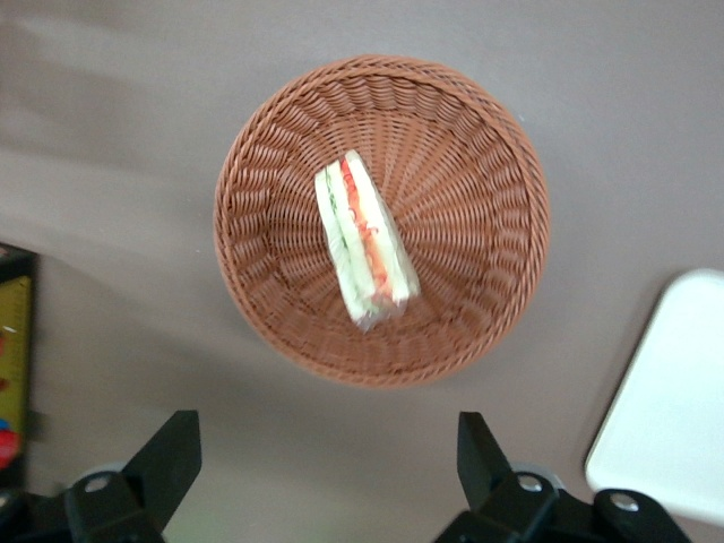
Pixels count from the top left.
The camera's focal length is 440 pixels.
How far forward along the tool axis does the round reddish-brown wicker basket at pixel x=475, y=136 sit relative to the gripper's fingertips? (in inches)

9.4 inches

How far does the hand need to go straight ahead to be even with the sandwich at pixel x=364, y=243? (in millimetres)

186 millimetres

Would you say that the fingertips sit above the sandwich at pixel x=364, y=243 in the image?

No

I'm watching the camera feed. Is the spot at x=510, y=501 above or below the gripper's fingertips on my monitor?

Below

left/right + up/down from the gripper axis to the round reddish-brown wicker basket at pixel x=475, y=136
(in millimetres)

108 millimetres to the right; 136 millimetres up

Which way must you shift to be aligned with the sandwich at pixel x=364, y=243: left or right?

Right

